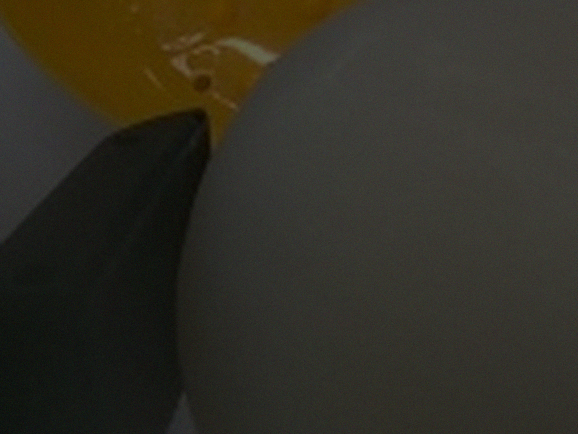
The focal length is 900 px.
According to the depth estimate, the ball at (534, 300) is 0.066 m from the camera.
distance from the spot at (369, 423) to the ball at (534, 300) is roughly 0.016 m
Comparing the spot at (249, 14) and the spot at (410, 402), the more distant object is the spot at (249, 14).
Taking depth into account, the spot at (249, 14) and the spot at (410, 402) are 0.141 m apart.
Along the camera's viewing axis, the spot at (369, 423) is 0.070 m out.
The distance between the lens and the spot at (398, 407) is 0.069 m.
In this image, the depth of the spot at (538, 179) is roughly 0.067 m.
